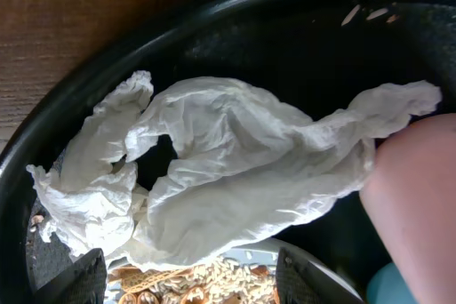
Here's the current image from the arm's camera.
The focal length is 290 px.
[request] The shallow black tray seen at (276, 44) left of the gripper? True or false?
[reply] false
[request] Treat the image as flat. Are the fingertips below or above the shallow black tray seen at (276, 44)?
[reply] below
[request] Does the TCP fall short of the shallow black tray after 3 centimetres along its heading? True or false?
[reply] true
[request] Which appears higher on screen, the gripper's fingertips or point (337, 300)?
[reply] the gripper's fingertips
